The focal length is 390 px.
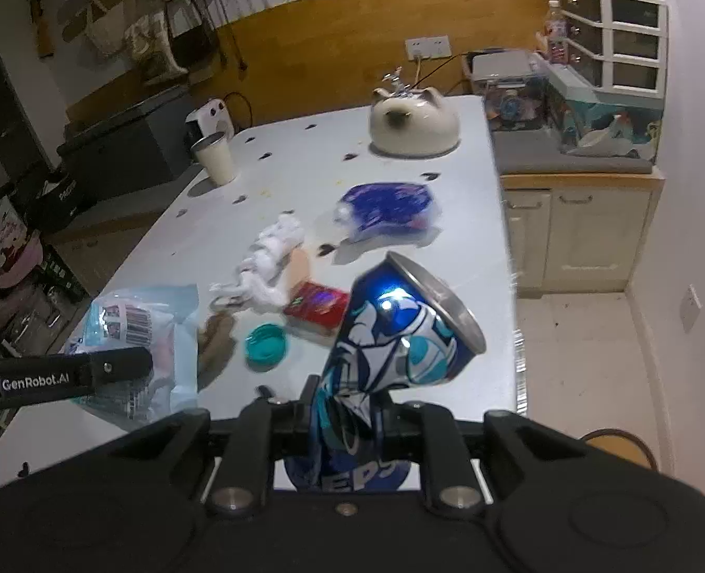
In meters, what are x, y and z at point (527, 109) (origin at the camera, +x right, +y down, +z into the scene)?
(0.558, -0.562, 1.058)

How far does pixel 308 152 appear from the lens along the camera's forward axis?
0.817m

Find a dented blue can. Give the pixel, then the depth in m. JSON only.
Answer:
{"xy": [394, 346], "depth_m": 0.099}

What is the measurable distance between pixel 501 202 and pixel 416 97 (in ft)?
0.852

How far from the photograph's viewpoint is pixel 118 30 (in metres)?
1.345

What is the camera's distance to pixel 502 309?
1.293 ft

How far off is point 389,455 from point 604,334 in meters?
1.338

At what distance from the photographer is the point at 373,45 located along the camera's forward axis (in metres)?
1.327

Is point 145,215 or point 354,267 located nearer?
point 354,267

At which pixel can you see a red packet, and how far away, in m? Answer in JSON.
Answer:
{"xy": [316, 311], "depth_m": 0.423}

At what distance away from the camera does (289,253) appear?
0.540 m

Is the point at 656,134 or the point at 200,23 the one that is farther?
the point at 200,23

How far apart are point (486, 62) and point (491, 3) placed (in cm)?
30.3

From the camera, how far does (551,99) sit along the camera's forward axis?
967 millimetres

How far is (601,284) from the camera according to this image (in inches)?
47.28

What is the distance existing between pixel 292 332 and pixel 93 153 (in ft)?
5.646

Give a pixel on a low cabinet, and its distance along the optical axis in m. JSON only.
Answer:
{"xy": [579, 231], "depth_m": 1.072}

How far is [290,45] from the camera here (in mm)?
1383

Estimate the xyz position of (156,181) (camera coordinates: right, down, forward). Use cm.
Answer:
(-88.4, -47.6, 155.4)

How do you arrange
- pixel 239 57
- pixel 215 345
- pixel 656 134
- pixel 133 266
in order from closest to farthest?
pixel 215 345, pixel 133 266, pixel 656 134, pixel 239 57

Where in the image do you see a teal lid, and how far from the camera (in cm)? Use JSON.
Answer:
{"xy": [266, 346], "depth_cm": 43.6}
